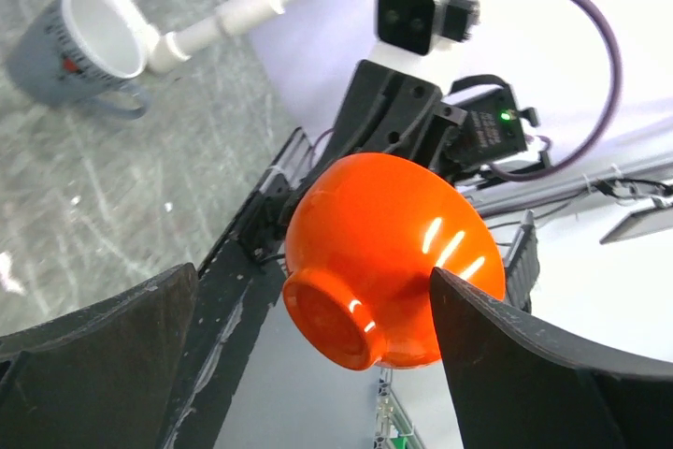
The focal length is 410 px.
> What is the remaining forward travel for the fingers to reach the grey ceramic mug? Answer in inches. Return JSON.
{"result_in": 7.6}
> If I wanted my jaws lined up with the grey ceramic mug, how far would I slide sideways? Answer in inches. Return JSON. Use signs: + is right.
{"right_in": -6.9}
